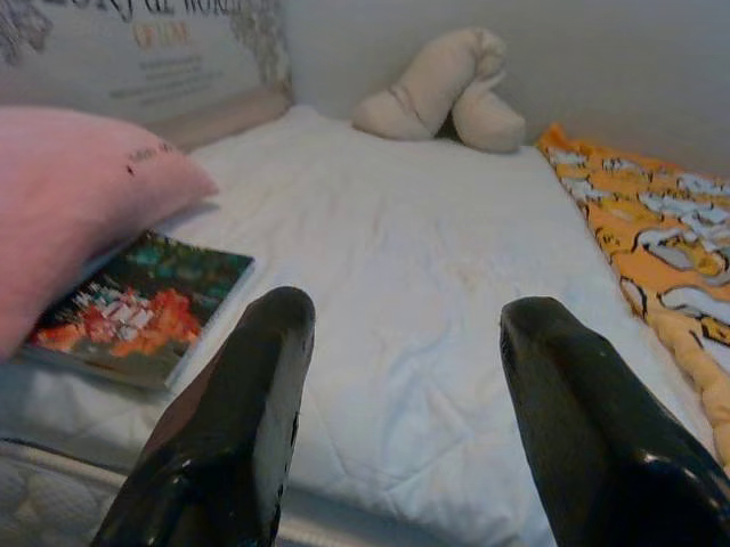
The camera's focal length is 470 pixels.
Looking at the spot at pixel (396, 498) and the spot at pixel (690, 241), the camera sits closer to the spot at pixel (396, 498).
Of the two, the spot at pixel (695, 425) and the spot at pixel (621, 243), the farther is the spot at pixel (621, 243).
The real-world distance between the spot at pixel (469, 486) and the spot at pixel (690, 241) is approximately 69.4 cm.
